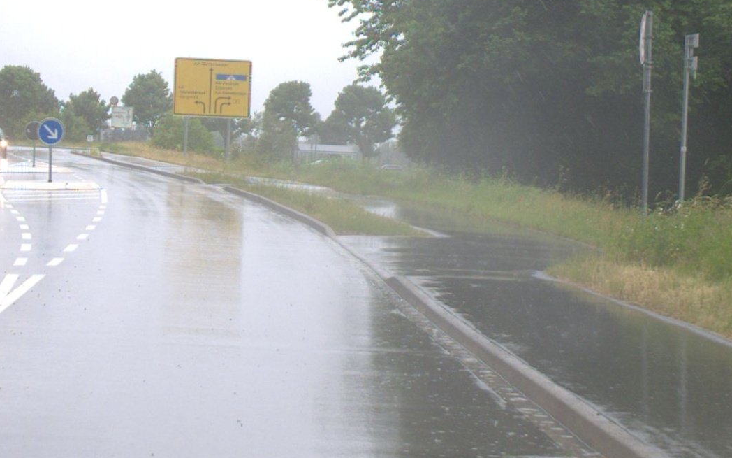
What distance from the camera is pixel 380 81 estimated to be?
218 feet

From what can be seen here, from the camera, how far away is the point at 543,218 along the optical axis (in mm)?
45447

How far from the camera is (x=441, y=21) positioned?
67195 mm

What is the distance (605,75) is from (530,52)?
16.2ft

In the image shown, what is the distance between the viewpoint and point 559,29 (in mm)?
64712

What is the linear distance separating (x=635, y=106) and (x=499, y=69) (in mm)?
7383

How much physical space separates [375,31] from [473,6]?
5.97 metres

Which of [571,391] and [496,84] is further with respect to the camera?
[496,84]

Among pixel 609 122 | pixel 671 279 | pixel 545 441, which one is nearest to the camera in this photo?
pixel 545 441

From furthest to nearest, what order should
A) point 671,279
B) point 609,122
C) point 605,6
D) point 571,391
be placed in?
1. point 609,122
2. point 605,6
3. point 671,279
4. point 571,391

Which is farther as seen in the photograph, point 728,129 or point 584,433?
point 728,129

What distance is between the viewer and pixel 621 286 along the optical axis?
2441 centimetres

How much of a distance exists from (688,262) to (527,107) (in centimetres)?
4950

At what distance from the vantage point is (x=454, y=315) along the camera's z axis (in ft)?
68.8

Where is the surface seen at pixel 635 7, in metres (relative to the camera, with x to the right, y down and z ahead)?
(7.42, -6.06, 65.99)

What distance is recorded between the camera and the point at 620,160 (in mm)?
68611

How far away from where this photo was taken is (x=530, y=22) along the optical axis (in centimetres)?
6412

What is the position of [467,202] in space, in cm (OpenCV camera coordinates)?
(231, -60, 5464)

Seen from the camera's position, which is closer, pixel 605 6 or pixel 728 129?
pixel 605 6

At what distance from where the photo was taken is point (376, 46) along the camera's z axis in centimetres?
6980

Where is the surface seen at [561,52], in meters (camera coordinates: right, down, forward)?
(5.25, -4.72, 64.63)

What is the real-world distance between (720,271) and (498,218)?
2616 centimetres

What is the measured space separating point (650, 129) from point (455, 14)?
23.1 feet
